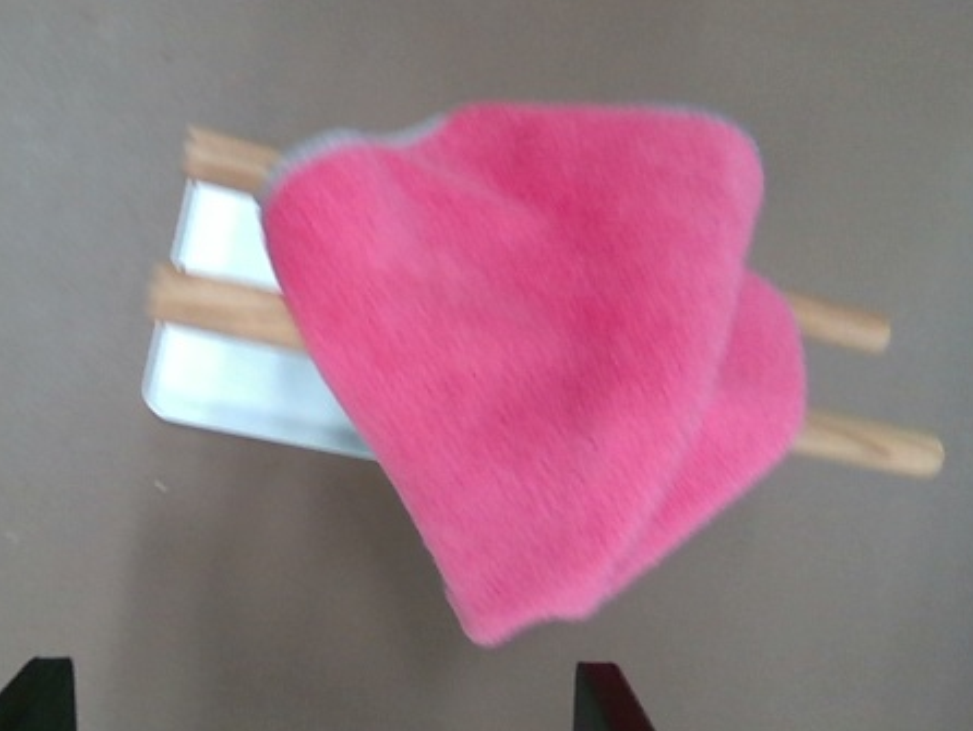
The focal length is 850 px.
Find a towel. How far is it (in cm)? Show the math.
Pixel: (529, 304)
Edges: (484, 105), (628, 585)
Apparent span = √((628 − 484)² + (585 − 105)²) = 501 px
Actual span ≈ 12.5 cm
Distance = focal length × actual span / apparent span = 850 × 12.5 / 501 = 21.2 cm
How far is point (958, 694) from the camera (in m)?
0.410
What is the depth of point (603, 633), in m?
0.364
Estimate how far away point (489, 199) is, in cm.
20.3
